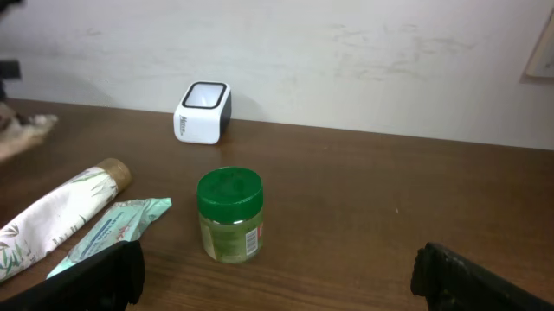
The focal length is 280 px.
Would a small pan to the left move the packet near <124, 223> closer to the edge of the picture? -> No
Suppose the jar and the packet near <124, 223> switched positions. On which side of the packet near <124, 223> would the jar then be, right or left? -> Left
